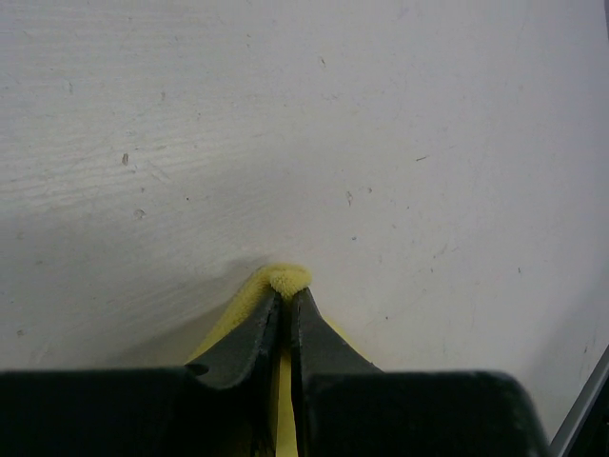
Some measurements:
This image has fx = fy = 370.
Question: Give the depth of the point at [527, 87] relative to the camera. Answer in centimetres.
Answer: The camera is 30.5 cm from the point at [527, 87].

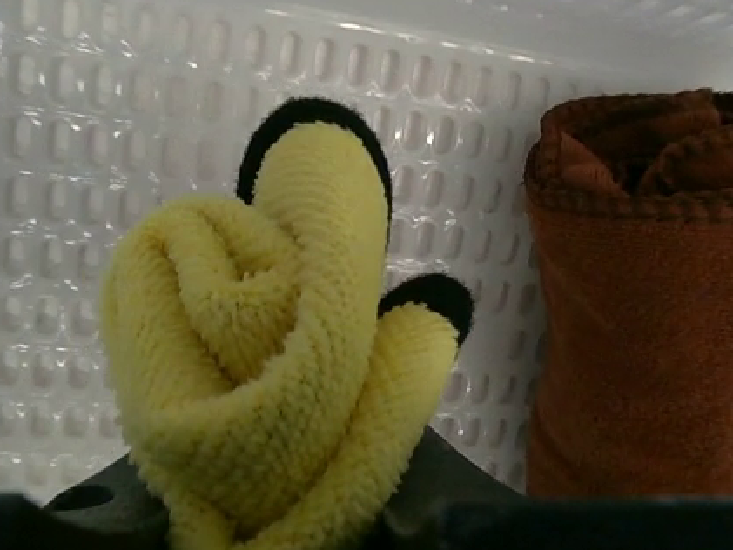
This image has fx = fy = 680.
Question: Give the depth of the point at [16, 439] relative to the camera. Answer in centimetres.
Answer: The camera is 19.3 cm from the point at [16, 439].

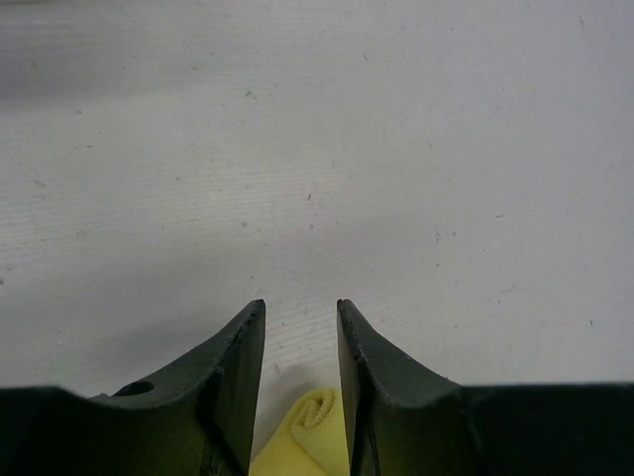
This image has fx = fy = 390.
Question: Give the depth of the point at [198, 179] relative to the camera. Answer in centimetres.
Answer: The camera is 21.5 cm from the point at [198, 179].

